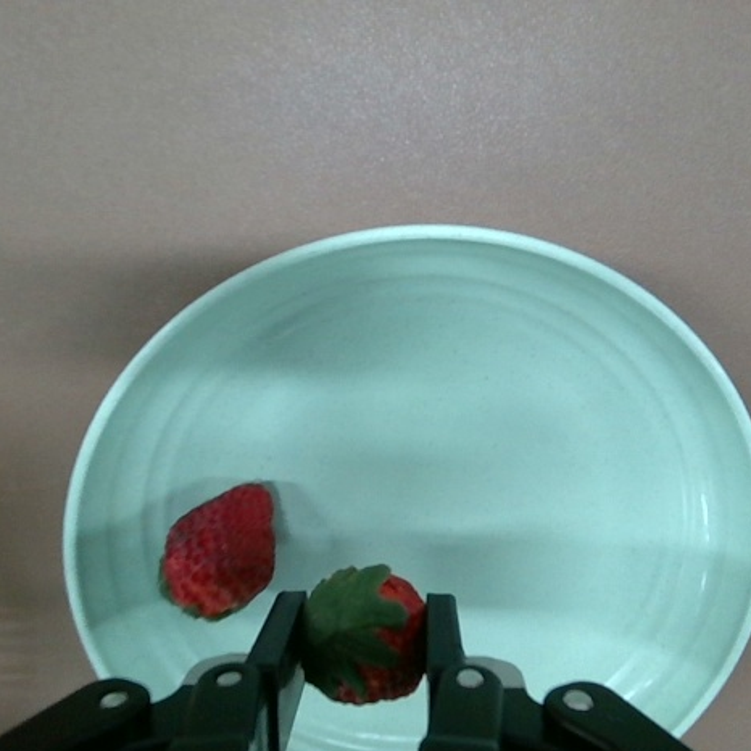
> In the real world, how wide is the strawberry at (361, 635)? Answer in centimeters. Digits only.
2.7
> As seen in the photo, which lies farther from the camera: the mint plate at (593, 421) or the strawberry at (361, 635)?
mint plate
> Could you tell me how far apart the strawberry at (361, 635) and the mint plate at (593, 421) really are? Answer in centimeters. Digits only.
9.3
